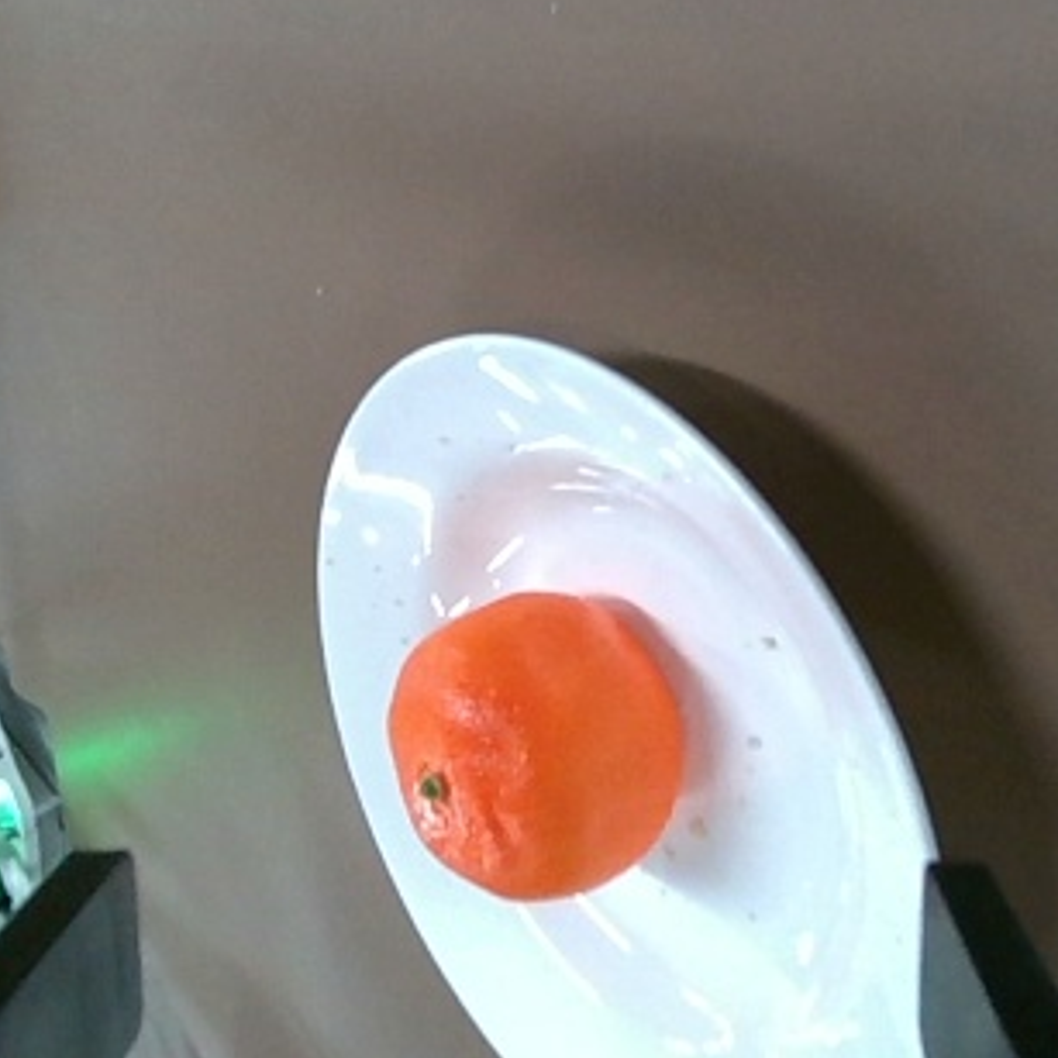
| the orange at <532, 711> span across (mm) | 70 |
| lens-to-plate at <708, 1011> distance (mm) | 342 |
